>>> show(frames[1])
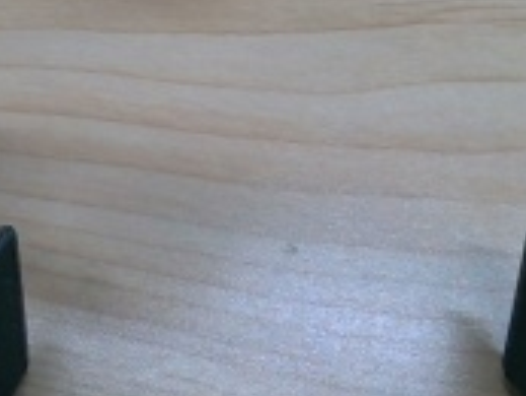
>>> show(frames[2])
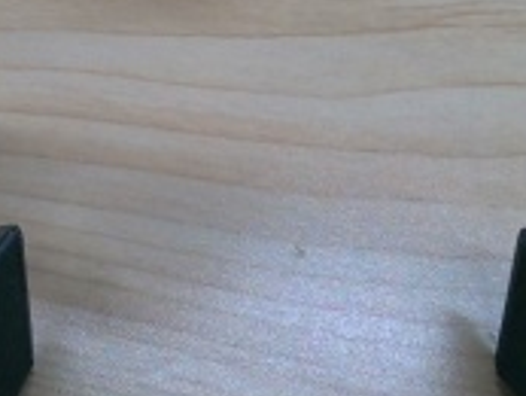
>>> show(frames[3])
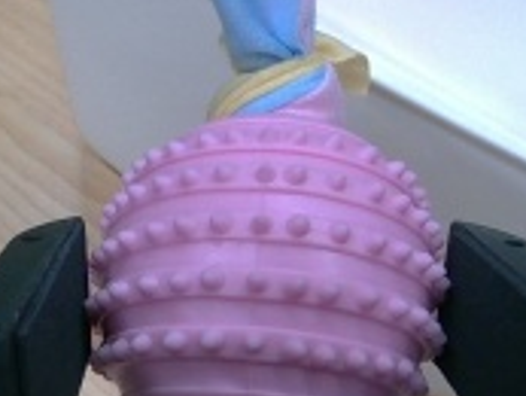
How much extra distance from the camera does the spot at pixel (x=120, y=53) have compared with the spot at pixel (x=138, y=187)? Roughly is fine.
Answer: approximately 153 mm
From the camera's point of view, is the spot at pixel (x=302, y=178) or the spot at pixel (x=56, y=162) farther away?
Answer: the spot at pixel (x=56, y=162)
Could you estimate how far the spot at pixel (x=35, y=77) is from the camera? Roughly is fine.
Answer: approximately 371 mm
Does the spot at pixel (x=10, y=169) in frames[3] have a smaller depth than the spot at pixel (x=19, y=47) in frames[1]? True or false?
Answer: false
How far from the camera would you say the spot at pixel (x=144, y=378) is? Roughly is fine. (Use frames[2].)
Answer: approximately 98 mm
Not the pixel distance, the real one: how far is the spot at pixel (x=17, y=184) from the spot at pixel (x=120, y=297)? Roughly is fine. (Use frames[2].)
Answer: approximately 29 mm
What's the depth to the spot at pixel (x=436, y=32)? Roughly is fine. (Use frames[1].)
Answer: approximately 140 mm
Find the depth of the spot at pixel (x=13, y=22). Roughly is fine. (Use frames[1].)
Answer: approximately 135 mm
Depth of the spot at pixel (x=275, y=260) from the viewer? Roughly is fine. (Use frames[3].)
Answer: approximately 82 mm
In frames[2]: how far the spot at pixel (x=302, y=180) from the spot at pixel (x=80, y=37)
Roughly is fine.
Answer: approximately 55 mm
